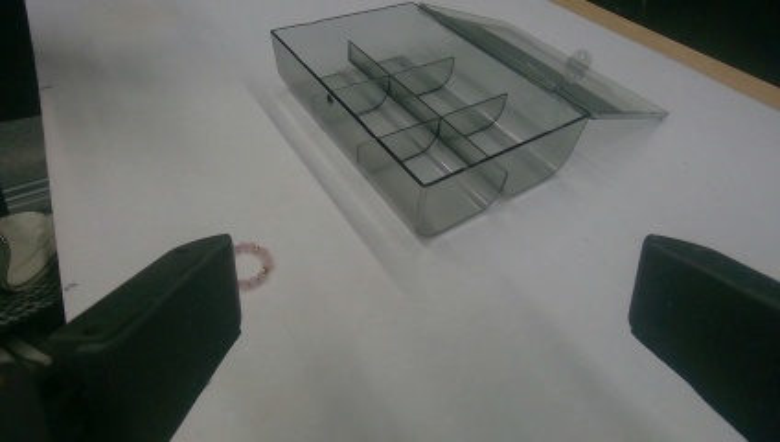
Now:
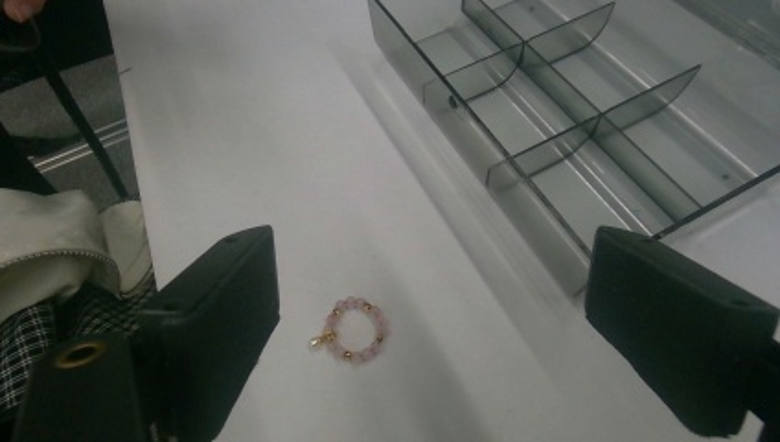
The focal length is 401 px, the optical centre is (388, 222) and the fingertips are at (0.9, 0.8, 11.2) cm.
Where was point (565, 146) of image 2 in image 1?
[419, 143]
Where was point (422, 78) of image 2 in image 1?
[312, 93]
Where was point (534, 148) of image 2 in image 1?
[394, 133]
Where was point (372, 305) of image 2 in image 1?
[260, 247]
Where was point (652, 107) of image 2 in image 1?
[482, 122]
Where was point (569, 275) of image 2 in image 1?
[416, 215]
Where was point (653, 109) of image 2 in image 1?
[484, 125]
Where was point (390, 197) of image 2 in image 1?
[285, 179]
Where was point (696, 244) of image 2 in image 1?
[512, 205]
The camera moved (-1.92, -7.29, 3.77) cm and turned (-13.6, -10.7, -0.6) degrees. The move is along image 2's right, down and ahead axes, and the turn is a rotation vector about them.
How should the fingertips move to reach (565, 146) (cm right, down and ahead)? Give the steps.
Match in image 1: (419, 143)
Lens distortion: small
Corrected for the turn = (419, 143) rotated by (13.6, 10.7, 0.6) degrees = (504, 33)
Parallax in y = 33 - 146 = -113 px
Pixels from centre = 33 - 222 = -189 px
Depth = (focal length * move down - pixels from centre * move ahead) / parallax = (401 * (-7.29) - (-189) * 3.77) / (-113) = (-2923.29 - (-712.53)) / (-113) = -2210.76 / (-113) = 19.6 cm
Right of the camera = (x - centre x) * depth / focal length = (565 - 388) * 19.6 / 401 = 8.7 cm
Down from the camera = (y - centre y) * depth / focal length = (146 - 222) * 19.6 / 401 = -3.7 cm
Offset = (right, down, depth) - fingertips = (8.7, -3.7, 19.6) - (0.9, 0.8, 11.2) = (7.8, -4.5, 8.4) cm
Between the fingers? no
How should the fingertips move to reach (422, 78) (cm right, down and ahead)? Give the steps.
Match in image 1: (312, 93)
Lens distortion: small
Corrected for the turn = (312, 93) rotated by (13.6, 10.7, 0.6) degrees = (386, -20)
Parallax in y = -20 - 78 = -98 px
Pixels from centre = -20 - 222 = -242 px
Depth = (focal length * move down - pixels from centre * move ahead) / parallax = (401 * (-7.29) - (-242) * 3.77) / (-98) = (-2923.29 - (-912.34)) / (-98) = -2010.95 / (-98) = 20.5 cm
Right of the camera = (x - centre x) * depth / focal length = (422 - 388) * 20.5 / 401 = 1.7 cm
Down from the camera = (y - centre y) * depth / focal length = (78 - 222) * 20.5 / 401 = -7.4 cm
Offset = (right, down, depth) - fingertips = (1.7, -7.4, 20.5) - (0.9, 0.8, 11.2) = (0.8, -8.2, 9.3) cm
Between the fingers? no
